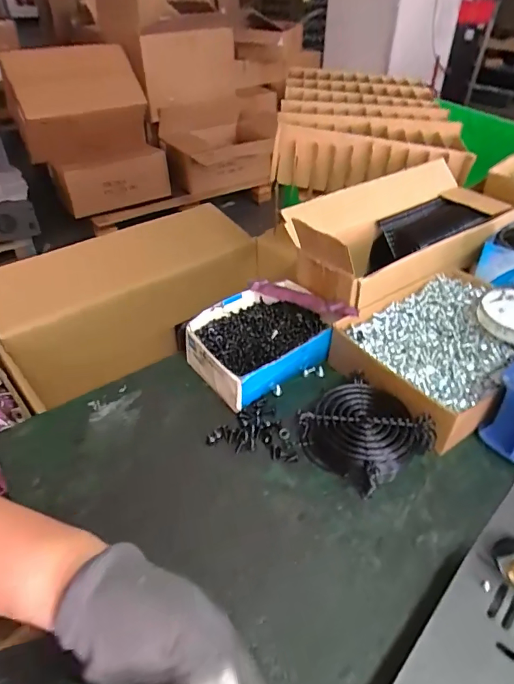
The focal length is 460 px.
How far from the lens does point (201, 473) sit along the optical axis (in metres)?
0.417

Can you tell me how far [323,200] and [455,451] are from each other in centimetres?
33.2

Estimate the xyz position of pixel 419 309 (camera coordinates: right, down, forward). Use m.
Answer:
(0.191, -0.039, 0.540)

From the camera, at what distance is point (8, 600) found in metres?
0.285

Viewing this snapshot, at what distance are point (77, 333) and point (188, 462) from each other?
45.1 cm

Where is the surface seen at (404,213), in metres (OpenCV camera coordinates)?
(0.200, -0.175, 0.625)

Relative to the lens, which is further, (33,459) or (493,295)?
(493,295)

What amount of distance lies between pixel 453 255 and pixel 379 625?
1.406 feet

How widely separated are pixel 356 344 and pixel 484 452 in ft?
0.519

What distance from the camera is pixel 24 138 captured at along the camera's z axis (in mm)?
1955

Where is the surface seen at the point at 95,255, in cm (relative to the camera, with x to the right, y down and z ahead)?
(-31.7, -17.0, 90.5)

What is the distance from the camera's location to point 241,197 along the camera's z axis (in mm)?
2465

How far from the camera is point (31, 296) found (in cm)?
88.7

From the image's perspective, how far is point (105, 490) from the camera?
399mm

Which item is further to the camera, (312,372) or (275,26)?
(275,26)

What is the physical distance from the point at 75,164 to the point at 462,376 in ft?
6.506

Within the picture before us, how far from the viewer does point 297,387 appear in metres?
0.506

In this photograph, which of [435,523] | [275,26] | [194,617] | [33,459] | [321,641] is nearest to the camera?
[194,617]

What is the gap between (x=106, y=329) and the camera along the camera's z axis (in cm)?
81.8

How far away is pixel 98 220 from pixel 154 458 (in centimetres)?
195.9

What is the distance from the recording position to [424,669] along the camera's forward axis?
292mm

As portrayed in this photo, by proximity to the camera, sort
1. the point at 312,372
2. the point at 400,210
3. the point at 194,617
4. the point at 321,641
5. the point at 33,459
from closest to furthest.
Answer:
the point at 194,617 → the point at 321,641 → the point at 33,459 → the point at 312,372 → the point at 400,210
